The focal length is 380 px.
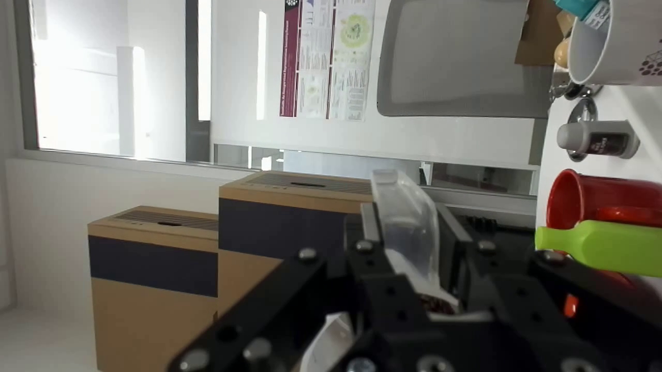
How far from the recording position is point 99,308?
1.163 m

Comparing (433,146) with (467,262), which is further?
(433,146)

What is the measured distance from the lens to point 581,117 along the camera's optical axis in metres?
0.558

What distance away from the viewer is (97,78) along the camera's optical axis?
234.9cm

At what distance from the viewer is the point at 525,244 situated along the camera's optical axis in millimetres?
1020

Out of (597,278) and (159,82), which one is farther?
(159,82)

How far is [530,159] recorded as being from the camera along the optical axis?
2256 millimetres

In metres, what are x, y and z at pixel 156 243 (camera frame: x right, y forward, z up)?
(-0.480, 1.052, -0.161)

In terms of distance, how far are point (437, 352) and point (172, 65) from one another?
2713mm

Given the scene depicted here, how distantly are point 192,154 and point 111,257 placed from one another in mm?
1515

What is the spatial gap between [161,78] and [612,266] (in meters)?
2.640

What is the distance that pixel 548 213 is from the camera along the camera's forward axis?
44.8cm

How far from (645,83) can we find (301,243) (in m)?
0.735

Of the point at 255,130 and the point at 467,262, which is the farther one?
the point at 255,130

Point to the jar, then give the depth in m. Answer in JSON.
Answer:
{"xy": [409, 227], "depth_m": 0.155}

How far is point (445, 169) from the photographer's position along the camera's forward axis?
8.052 feet

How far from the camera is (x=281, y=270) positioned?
113 mm

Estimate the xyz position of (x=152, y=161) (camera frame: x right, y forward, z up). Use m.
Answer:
(-0.653, 1.396, 0.088)
